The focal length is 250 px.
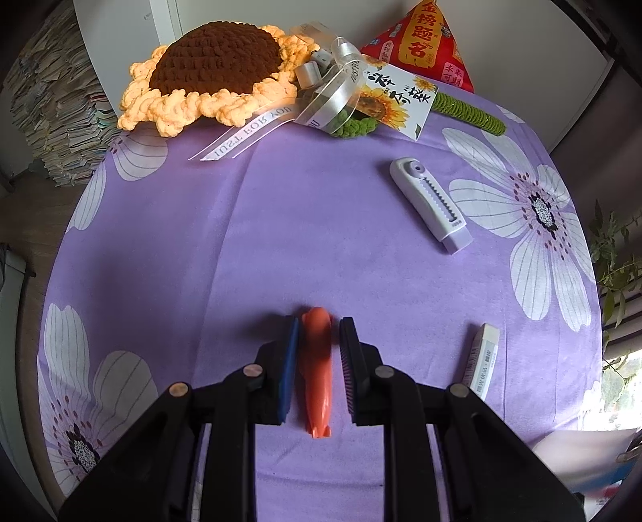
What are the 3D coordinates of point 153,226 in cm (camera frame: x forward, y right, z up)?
(14.1, -11.7, 2.5)

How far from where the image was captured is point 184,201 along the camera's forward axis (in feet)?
0.49

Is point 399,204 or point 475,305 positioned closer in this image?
point 475,305

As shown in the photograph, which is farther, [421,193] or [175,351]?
[421,193]

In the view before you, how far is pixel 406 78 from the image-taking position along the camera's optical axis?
18.3 centimetres

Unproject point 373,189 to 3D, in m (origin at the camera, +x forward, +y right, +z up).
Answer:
(0.162, 0.035, 0.050)

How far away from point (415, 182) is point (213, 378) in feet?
0.56

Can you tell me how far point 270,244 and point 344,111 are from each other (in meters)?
0.10

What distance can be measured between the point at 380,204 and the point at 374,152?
0.163 feet

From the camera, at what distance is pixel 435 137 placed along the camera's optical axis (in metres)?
0.19

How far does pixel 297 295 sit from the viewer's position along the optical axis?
0.432 feet

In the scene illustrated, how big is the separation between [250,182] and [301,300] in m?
0.09

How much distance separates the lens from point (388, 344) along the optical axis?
0.409ft

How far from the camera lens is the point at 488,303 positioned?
5.40 inches

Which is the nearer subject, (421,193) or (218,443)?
(218,443)

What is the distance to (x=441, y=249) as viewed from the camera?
149 mm

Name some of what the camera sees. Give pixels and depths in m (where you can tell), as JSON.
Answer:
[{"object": "purple table", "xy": [240, 241], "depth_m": 0.141}, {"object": "crocheted sunflower", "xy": [212, 76], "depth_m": 0.136}, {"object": "red pouch", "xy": [425, 44]}]

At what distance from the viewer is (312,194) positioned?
0.16 m
